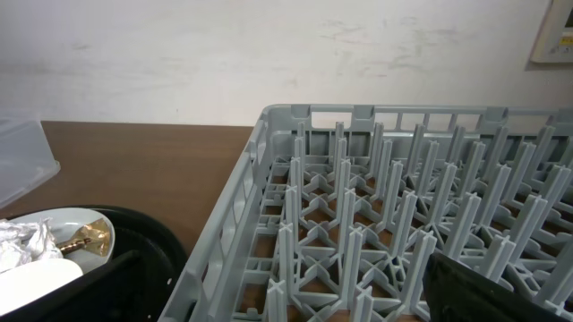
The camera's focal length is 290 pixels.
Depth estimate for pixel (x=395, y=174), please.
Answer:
Roughly 33.1 centimeters.
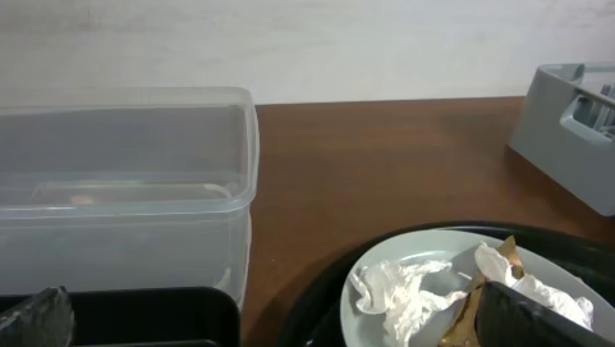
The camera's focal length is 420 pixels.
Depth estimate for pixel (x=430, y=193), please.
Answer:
Roughly 44.9 centimeters.
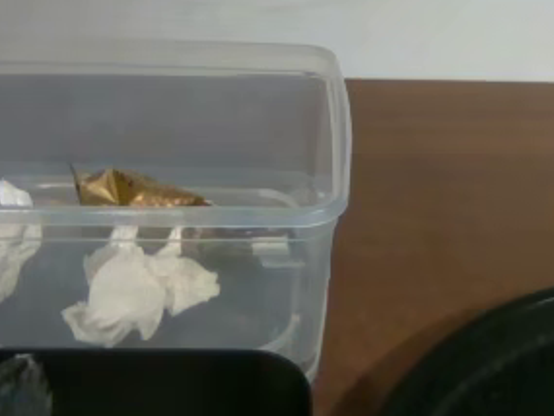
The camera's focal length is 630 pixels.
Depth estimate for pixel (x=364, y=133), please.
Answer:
Roughly 52.6 centimeters.
